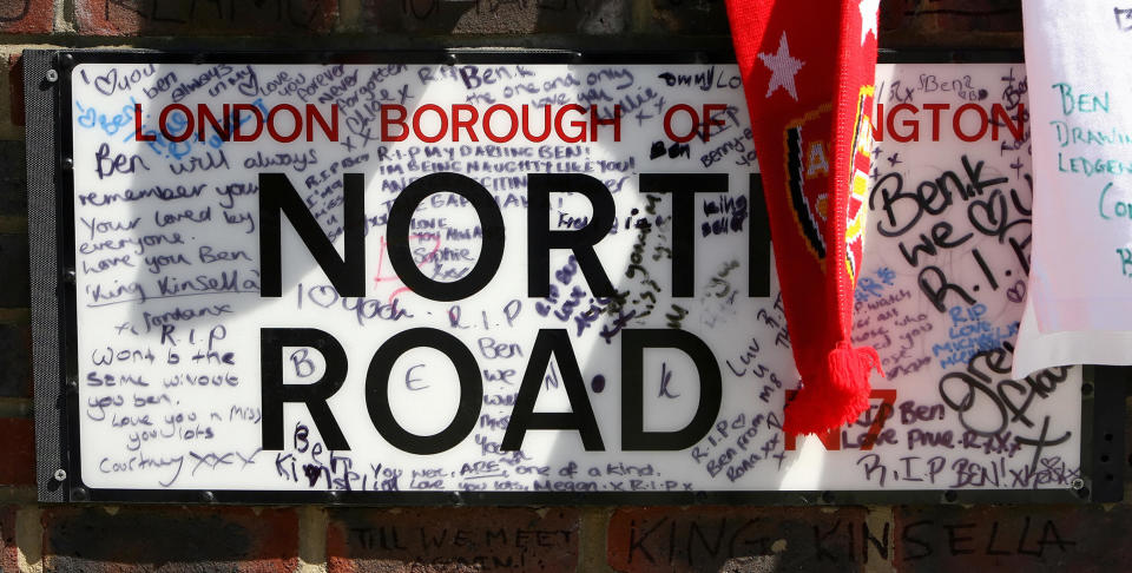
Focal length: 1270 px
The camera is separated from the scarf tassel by 102 cm.
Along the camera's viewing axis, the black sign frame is 111 cm out.
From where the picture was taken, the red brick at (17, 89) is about 111 cm away.
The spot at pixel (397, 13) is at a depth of 110 cm.
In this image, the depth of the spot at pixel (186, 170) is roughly 110 cm.
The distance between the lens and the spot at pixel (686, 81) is 109 cm.
